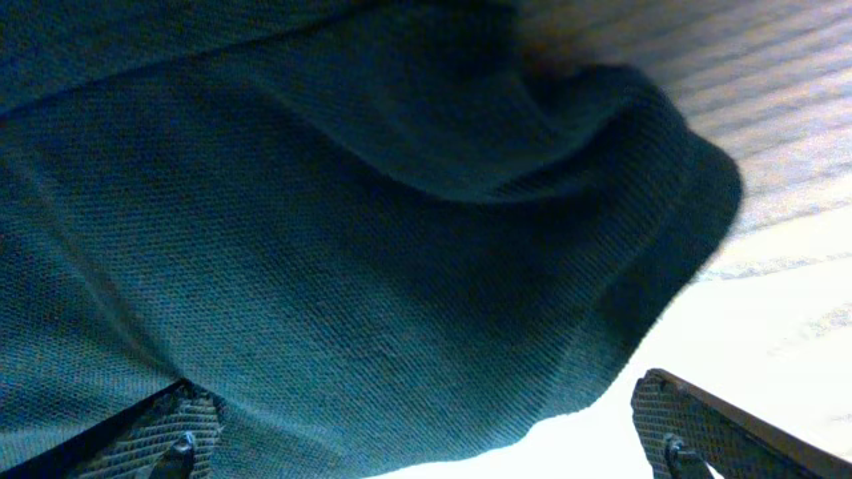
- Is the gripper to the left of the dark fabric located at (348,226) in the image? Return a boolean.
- false
